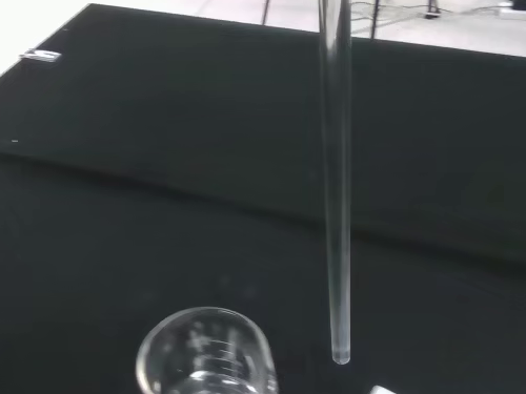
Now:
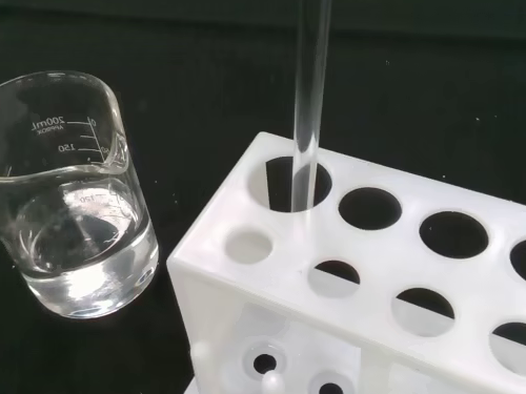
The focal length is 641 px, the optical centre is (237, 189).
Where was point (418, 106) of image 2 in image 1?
[487, 327]
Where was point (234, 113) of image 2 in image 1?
[327, 312]
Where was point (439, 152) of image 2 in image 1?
[506, 377]
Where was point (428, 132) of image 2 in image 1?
[497, 356]
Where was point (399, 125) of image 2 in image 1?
[471, 344]
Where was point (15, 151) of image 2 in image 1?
[173, 363]
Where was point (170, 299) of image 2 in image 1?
out of view
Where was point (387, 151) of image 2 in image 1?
[462, 370]
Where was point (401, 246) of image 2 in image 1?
out of view
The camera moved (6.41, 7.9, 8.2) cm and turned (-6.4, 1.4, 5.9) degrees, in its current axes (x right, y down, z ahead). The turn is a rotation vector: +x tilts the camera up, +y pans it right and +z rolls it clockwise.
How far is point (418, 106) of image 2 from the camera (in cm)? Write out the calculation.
Match in image 1: (487, 327)
Lens distortion: small
With the camera's turn undone = (487, 327) rotated by (6.4, -1.4, -5.9) degrees = (474, 228)
Shift in y = 228 − 106 = 122 px
Pixels from centre = 228 − 189 = 39 px
Depth = (focal length × move down − pixels from centre × move ahead) ÷ shift = (641 × 7.9 − 39 × 8.2) ÷ 122 = (5063.9 − 319.8) ÷ 122 = 4744.1 ÷ 122 = 38.9 cm
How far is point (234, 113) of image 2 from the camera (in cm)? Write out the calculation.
Match in image 1: (327, 312)
Lens distortion: small
With the camera's turn undone = (327, 312) rotated by (6.4, -1.4, -5.9) degrees = (318, 230)
Shift in y = 230 − 113 = 117 px
Pixels from centre = 230 − 189 = 41 px
Depth = (focal length × move down − pixels from centre × move ahead) ÷ shift = (641 × 7.9 − 41 × 8.2) ÷ 117 = (5063.9 − 336.2) ÷ 117 = 4727.7 ÷ 117 = 40.4 cm
